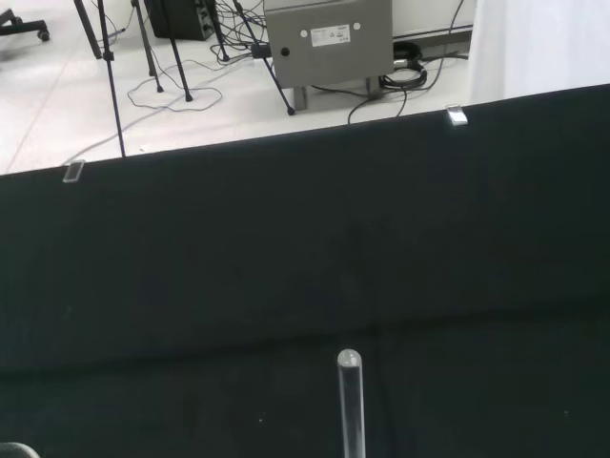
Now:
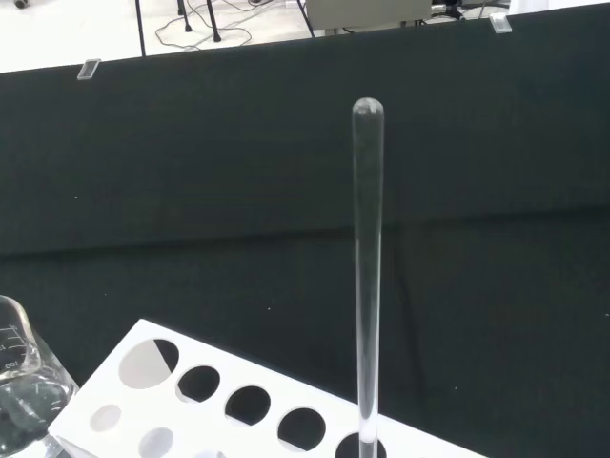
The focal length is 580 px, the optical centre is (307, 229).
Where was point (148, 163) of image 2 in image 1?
[138, 271]
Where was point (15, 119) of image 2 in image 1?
[6, 228]
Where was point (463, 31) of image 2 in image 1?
[421, 127]
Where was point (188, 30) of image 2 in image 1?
[159, 90]
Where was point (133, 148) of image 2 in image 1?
[123, 255]
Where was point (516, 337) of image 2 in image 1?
[488, 439]
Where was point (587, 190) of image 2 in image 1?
[543, 286]
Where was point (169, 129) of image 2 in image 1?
[156, 233]
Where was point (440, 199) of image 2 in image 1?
[412, 300]
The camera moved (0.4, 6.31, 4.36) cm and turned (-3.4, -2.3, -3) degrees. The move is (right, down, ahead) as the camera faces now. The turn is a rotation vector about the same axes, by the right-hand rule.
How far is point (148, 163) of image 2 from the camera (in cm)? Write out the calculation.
In image 1: (138, 271)
Lens distortion: small
Without the rotation = (138, 271) rotated by (3.4, 2.3, 3) degrees = (162, 228)
Shift in y = 228 - 163 = 65 px
Pixels from centre = 228 - 229 = -1 px
Depth = (focal length × move down - pixels from centre × move ahead) / shift = (580 × 6.31 - (-1) × 4.36) / 65 = (3659.8 - (-4.36)) / 65 = 3664.16 / 65 = 56.4 cm
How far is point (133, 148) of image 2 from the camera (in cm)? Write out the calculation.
In image 1: (123, 255)
Lens distortion: small
Without the rotation = (123, 255) rotated by (3.4, 2.3, 3) degrees = (148, 212)
Shift in y = 212 - 148 = 64 px
Pixels from centre = 212 - 229 = -17 px
Depth = (focal length × move down - pixels from centre × move ahead) / shift = (580 × 6.31 - (-17) × 4.36) / 64 = (3659.8 - (-74.12)) / 64 = 3733.92 / 64 = 58.3 cm
